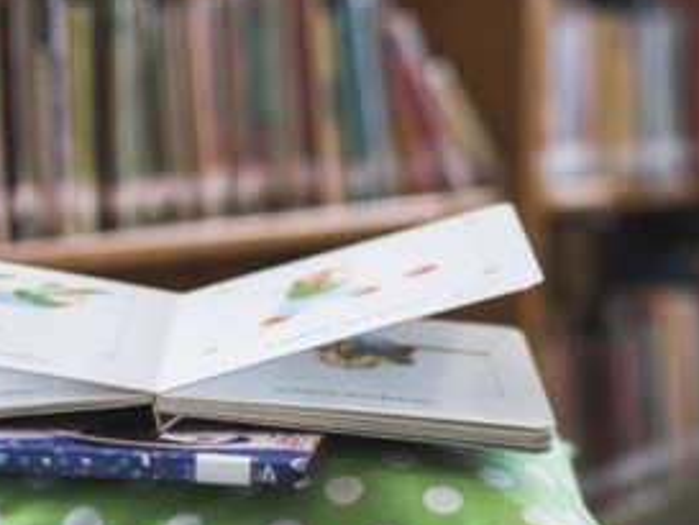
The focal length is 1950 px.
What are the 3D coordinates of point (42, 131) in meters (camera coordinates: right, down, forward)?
(-0.28, -0.12, 1.81)

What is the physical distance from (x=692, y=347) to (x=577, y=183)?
1.70 feet

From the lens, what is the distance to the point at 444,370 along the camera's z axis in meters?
1.02

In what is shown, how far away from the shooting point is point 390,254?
1055 mm

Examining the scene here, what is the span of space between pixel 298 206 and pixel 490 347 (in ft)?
3.37

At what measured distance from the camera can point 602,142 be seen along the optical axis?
295cm

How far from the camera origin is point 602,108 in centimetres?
297

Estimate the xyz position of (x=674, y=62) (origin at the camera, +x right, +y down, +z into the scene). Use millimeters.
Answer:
(531, -327, 3163)

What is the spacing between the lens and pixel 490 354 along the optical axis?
42.4 inches

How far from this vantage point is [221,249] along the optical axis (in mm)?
1947

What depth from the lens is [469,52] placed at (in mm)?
2475

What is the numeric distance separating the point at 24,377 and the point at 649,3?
2.32 m

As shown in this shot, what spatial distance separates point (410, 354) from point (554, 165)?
178cm

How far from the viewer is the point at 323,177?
213cm

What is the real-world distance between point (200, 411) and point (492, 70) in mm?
1577

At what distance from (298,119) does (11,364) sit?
120cm

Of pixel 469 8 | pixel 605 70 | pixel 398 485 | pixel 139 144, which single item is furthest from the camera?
pixel 605 70

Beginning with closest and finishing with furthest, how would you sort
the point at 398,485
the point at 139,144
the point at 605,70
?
the point at 398,485, the point at 139,144, the point at 605,70

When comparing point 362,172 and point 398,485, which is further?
point 362,172

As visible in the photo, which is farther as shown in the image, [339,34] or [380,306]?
[339,34]

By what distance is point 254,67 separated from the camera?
6.70 ft

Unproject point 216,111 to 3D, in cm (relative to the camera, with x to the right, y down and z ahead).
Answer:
(-13, -15, 200)
